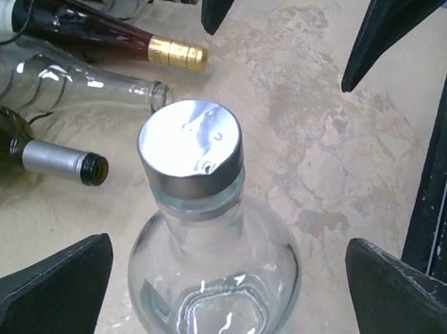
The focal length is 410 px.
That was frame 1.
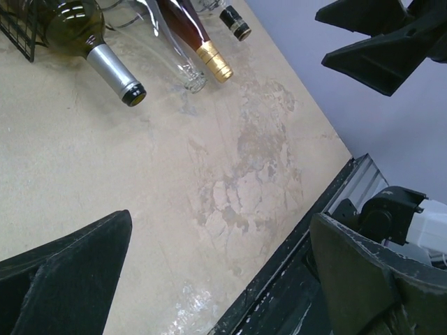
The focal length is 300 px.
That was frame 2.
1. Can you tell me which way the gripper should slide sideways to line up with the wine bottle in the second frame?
left
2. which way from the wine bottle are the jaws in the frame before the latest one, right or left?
right
